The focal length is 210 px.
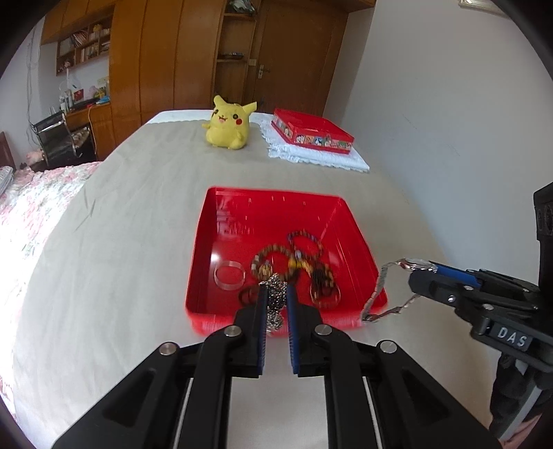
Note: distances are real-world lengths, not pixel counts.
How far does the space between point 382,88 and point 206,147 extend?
153.5 centimetres

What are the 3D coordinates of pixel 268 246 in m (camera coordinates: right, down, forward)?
(-0.014, 0.018, 0.356)

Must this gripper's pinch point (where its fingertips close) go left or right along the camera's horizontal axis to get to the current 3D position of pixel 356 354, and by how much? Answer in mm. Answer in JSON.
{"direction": "right", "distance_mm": 29}

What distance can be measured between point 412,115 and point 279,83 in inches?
66.85

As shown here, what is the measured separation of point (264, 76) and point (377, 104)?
1.40 metres

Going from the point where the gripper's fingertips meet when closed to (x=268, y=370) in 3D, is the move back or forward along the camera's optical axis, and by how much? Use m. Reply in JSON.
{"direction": "forward", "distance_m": 0.094}

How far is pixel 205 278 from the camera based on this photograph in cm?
29.4

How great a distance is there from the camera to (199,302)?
0.26 m

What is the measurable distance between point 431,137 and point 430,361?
1.20 meters

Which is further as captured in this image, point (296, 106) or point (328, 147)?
point (296, 106)

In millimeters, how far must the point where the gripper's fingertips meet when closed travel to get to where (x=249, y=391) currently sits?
171

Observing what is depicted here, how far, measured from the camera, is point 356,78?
5.058 ft

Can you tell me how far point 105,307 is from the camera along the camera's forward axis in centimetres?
22.2

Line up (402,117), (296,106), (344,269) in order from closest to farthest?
(344,269), (402,117), (296,106)

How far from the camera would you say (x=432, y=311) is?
319mm

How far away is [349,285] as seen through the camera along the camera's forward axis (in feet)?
1.10

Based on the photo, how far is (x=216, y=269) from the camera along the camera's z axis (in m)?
0.31

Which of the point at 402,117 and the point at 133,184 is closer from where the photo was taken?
the point at 133,184

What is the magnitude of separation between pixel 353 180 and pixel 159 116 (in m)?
0.91

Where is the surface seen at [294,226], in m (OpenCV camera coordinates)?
(0.034, -0.017, 0.407)

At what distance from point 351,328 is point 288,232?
20.4 centimetres

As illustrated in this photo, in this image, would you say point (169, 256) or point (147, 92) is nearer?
point (169, 256)

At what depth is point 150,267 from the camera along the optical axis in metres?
0.29

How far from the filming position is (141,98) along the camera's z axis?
1408 mm

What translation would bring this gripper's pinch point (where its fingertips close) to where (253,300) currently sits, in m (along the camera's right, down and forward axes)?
(-0.033, 0.057, 0.157)

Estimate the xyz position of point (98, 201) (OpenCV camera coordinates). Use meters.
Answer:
(-0.412, -0.077, 0.356)

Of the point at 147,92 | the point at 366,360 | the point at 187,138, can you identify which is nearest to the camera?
the point at 366,360
